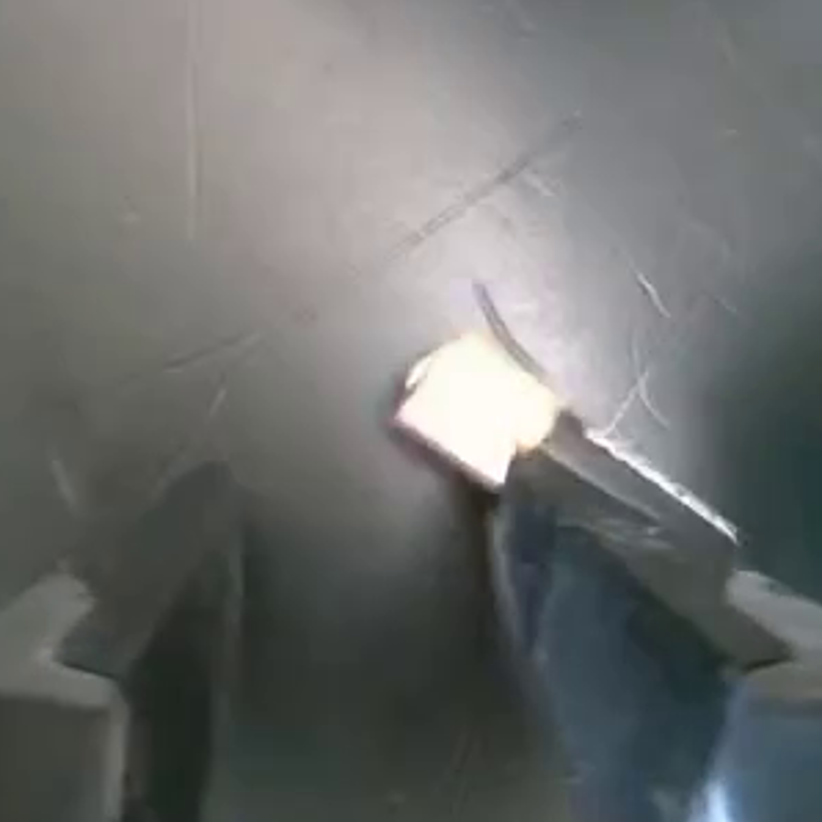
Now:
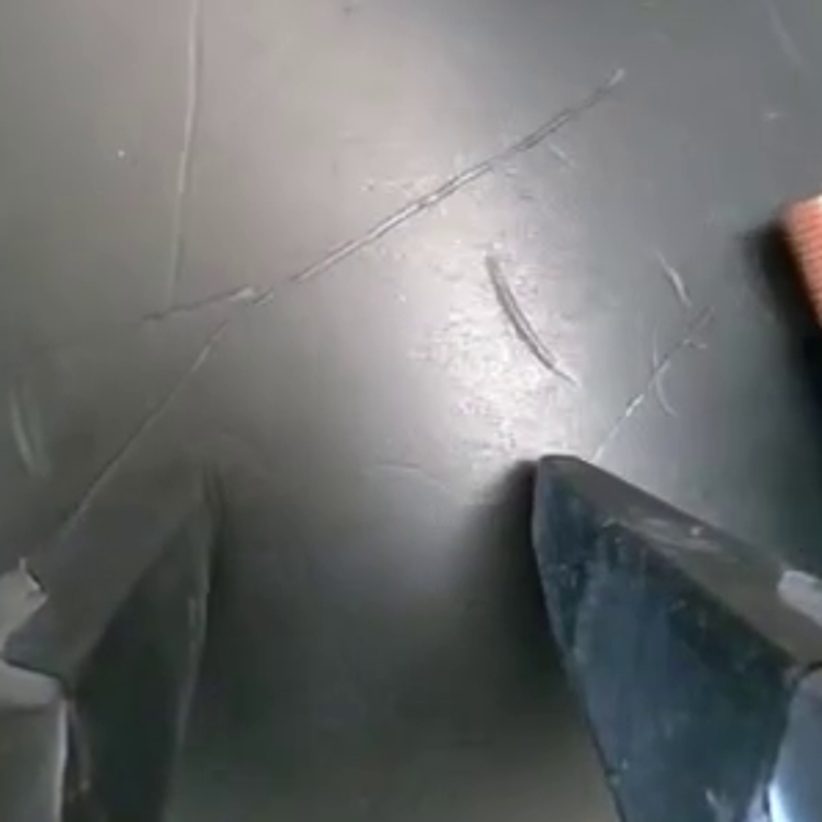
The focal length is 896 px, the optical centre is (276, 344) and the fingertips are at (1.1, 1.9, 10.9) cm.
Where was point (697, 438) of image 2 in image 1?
[681, 438]
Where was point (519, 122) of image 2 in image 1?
[497, 160]
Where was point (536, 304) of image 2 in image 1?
[522, 325]
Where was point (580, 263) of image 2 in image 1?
[562, 284]
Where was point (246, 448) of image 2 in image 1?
[266, 476]
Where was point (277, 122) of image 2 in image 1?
[275, 178]
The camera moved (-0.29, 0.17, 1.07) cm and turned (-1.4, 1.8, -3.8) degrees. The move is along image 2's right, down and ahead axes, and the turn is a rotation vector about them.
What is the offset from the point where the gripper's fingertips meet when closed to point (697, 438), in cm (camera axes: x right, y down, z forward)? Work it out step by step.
Same point in image 1: (681, 438)
Lens distortion: small
Without the rotation = (681, 438) rotated by (1.4, -1.8, 3.8) degrees = (640, 440)
Shift in x = 640 - 697 = -57 px
Pixels from centre = 640 - 276 = 364 px
Depth = (focal length * move right - pixels from centre * move ahead) / shift = (896 * (-0.29) - 364 * 1.07) / (-57) = (-259.84 - 389.48) / (-57) = -649.32 / (-57) = 11.4 cm
Right of the camera = (x - centre x) * depth / focal length = (697 - 276) * 11.4 / 896 = 5.4 cm
Down from the camera = (y - centre y) * depth / focal length = (438 - 344) * 11.4 / 896 = 1.2 cm
Offset = (right, down, depth) - fingertips = (5.4, 1.2, 11.4) - (1.1, 1.9, 10.9) = (4.3, -0.7, 0.5) cm
Is that point where the fingertips would close? maybe
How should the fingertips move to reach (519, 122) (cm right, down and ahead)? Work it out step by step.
Same point in image 1: (497, 160)
Lens distortion: small
Without the rotation = (497, 160) rotated by (1.4, -1.8, 3.8) degrees = (481, 153)
Shift in x = 481 - 519 = -38 px
Pixels from centre = 481 - 276 = 205 px
Depth = (focal length * move right - pixels from centre * move ahead) / shift = (896 * (-0.29) - 205 * 1.07) / (-38) = (-259.84 - 219.35) / (-38) = -479.19 / (-38) = 12.6 cm
Right of the camera = (x - centre x) * depth / focal length = (519 - 276) * 12.6 / 896 = 3.4 cm
Down from the camera = (y - centre y) * depth / focal length = (122 - 344) * 12.6 / 896 = -3.1 cm
Offset = (right, down, depth) - fingertips = (3.4, -3.1, 12.6) - (1.1, 1.9, 10.9) = (2.3, -5.0, 1.7) cm
Is that point where the fingertips would close? no
